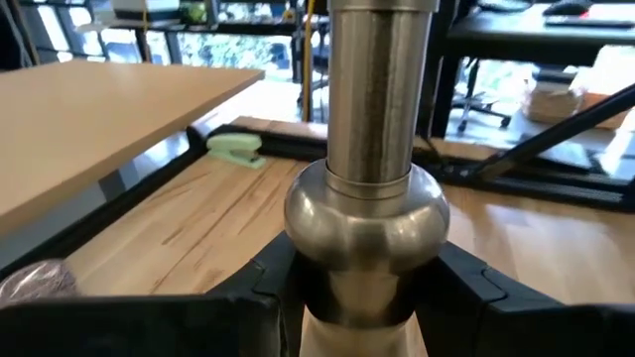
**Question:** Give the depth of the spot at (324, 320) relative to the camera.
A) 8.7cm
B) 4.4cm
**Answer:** A

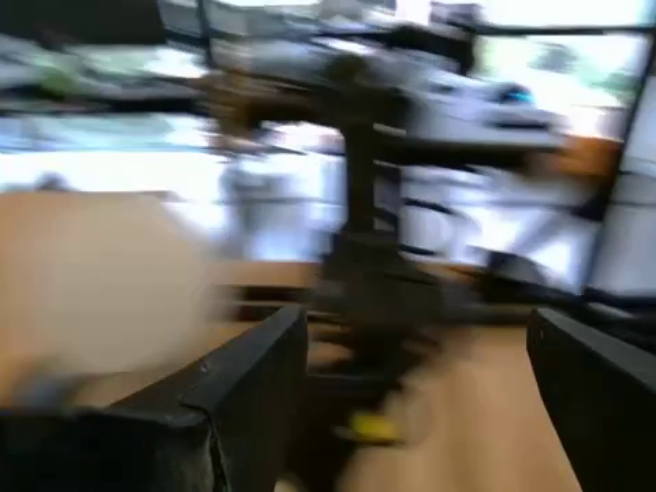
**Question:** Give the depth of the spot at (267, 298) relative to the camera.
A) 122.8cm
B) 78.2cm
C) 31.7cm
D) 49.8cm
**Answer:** B

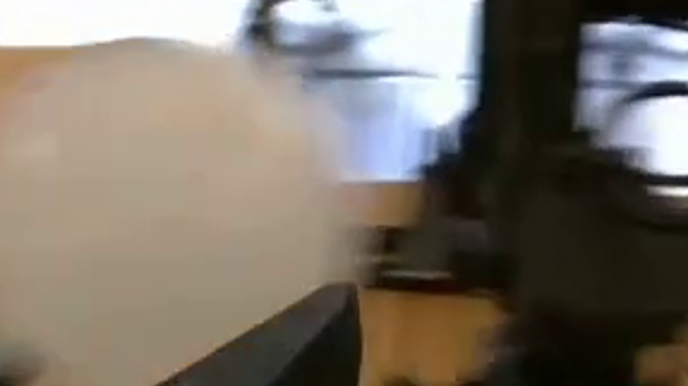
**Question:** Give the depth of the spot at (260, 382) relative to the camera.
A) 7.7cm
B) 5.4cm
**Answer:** A

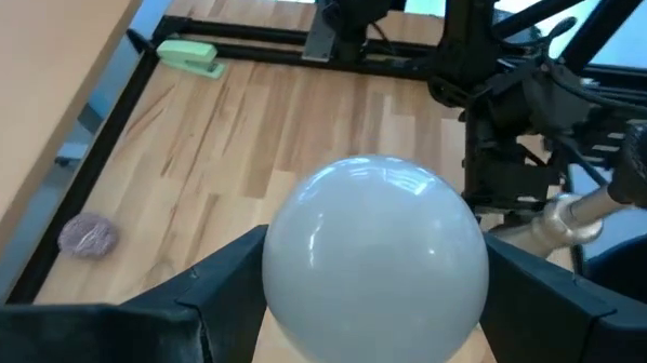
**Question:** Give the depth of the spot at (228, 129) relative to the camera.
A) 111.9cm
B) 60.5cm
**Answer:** B

